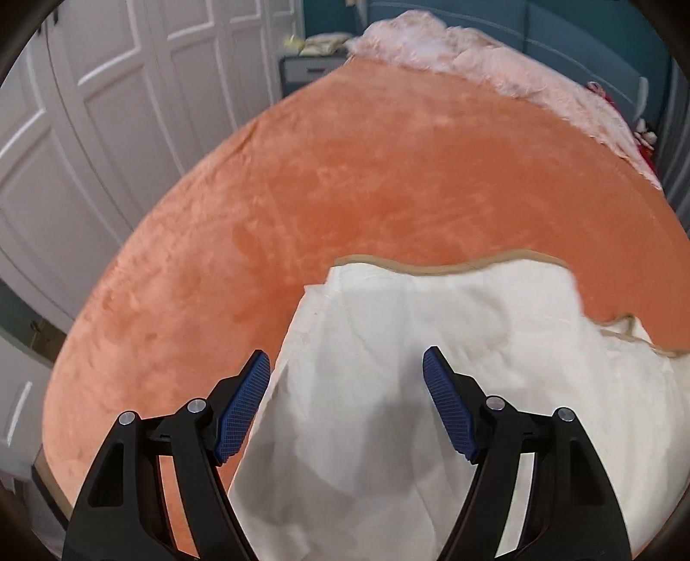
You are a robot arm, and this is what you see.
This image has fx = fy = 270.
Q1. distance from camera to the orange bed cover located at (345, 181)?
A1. 0.319m

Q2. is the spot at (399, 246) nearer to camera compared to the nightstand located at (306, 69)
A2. Yep

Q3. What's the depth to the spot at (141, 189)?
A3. 0.731m

